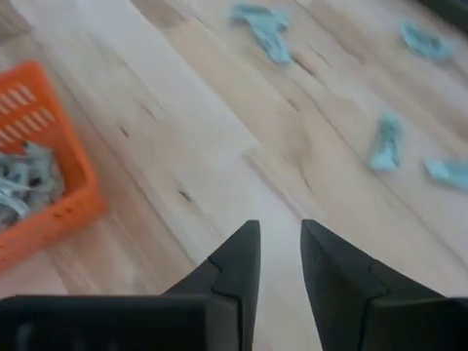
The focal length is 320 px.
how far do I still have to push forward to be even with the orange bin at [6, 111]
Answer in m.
0.134

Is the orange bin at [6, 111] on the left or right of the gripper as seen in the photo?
left

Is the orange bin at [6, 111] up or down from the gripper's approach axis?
up

